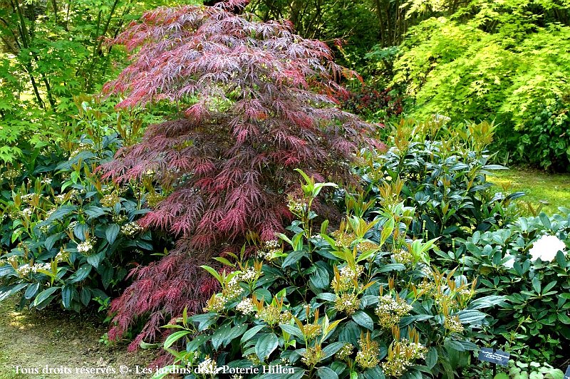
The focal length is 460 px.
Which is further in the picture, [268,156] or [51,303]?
[51,303]

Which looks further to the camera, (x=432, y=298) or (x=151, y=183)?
(x=151, y=183)

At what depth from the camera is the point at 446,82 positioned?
6.37 meters

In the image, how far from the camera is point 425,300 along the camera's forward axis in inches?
84.0

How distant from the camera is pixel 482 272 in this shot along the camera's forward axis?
2.55 metres

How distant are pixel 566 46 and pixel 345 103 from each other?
4200mm

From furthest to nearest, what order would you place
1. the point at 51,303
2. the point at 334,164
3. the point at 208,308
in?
the point at 51,303
the point at 334,164
the point at 208,308

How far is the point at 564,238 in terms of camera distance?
2576mm

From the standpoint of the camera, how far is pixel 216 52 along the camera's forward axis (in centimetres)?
247

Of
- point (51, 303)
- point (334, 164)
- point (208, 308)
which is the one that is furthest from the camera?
point (51, 303)

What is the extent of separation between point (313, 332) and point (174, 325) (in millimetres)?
692

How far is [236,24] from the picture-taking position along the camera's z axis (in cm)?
276

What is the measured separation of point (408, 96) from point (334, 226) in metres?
6.41

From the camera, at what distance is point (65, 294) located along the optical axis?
2889 millimetres

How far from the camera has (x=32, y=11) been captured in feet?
16.3

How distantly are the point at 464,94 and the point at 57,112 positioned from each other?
4.99 m

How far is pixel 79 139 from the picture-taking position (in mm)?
3693

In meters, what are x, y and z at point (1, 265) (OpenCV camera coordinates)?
(-1.95, 0.52, 3.14)

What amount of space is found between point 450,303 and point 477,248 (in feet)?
2.30

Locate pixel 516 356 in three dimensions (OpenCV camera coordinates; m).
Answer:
(1.16, 0.84, 2.30)

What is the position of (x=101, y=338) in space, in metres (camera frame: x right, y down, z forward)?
(-1.17, 0.94, 2.91)

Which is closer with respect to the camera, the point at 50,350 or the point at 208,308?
the point at 208,308

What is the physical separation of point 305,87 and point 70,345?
2.14m
